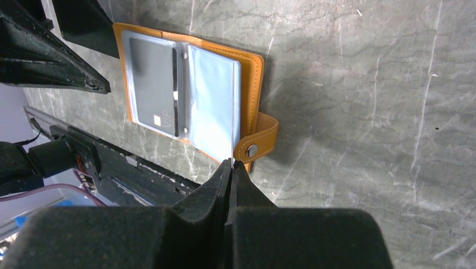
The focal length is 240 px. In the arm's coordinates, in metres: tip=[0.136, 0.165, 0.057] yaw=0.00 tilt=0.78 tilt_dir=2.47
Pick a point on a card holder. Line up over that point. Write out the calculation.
Card holder: pixel (258, 124)
Where the gripper would land: (254, 150)
Error right in the image ≈ -0.013 m
Error up in the image ≈ 0.008 m
Image right, in the arm's axes = (cos(yaw), sin(yaw)) = (cos(0.00), sin(0.00)) = (1.000, 0.000)
Image up, in the arm's axes = (-sin(yaw), cos(yaw)) = (0.000, 1.000)
Move = error right × image right + error up × image up = -0.013 × (1.000, 0.000) + 0.008 × (0.000, 1.000) = (-0.013, 0.008) m
Target = tip + move = (0.136, 0.165) + (-0.013, 0.008) = (0.123, 0.173) m
Distance to move = √((-0.013)² + 0.008²) = 0.015 m
Lined up to begin with (within 0.02 m)? 0.015 < 0.02, so yes
